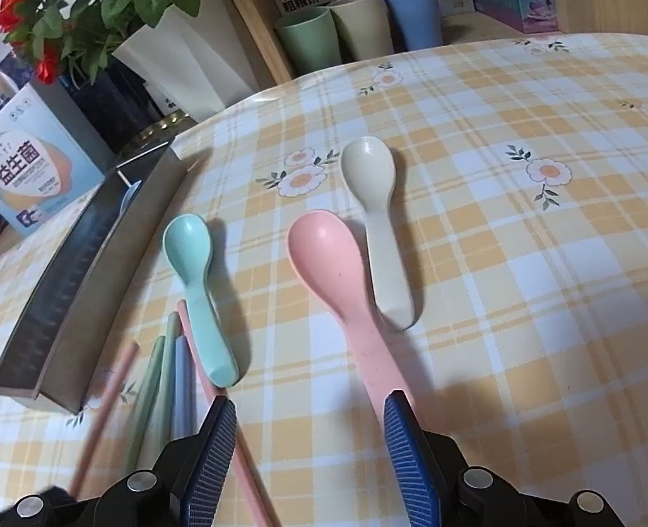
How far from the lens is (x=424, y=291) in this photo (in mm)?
186

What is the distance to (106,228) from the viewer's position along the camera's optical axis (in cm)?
36.7

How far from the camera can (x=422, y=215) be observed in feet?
0.730

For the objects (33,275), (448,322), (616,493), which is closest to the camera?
(616,493)

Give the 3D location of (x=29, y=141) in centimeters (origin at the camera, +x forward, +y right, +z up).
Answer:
(50.1, -49.0, 22.6)

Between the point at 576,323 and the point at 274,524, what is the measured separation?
0.505ft

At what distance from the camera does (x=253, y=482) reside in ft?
0.483

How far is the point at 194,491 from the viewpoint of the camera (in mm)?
72

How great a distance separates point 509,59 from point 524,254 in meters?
0.288

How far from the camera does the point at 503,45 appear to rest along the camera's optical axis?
1.227 ft

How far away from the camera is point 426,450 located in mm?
85

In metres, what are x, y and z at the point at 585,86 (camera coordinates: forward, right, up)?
(0.272, 0.238, 0.171)

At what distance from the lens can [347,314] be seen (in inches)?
7.10

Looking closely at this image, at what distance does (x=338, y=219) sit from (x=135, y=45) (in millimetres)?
350

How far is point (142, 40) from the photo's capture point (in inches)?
14.01

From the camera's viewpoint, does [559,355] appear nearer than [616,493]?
No

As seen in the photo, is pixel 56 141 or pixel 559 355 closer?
pixel 559 355

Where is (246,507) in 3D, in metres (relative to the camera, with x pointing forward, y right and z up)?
(0.140, -0.033, -0.103)

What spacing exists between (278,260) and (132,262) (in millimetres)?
138

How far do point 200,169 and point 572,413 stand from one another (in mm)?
373

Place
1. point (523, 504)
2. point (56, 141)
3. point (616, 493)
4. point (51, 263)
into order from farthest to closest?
point (56, 141), point (51, 263), point (616, 493), point (523, 504)

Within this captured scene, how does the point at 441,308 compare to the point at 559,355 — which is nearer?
the point at 559,355

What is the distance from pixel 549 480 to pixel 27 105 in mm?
737
